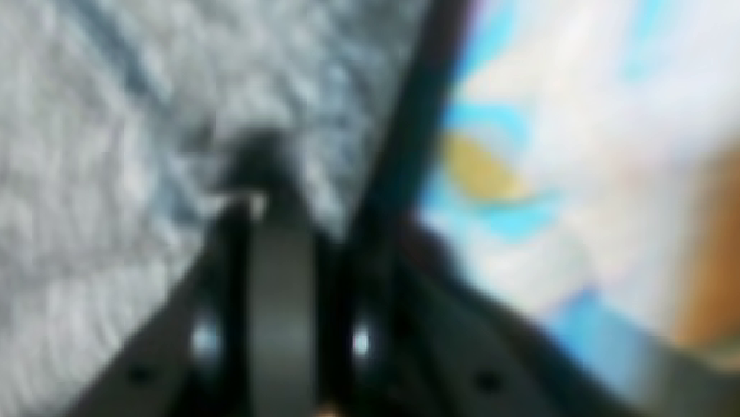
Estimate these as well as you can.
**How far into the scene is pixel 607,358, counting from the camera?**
approx. 10.8 centimetres

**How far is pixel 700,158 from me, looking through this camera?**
approx. 9.8 centimetres

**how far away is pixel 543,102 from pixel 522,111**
approx. 0.3 centimetres

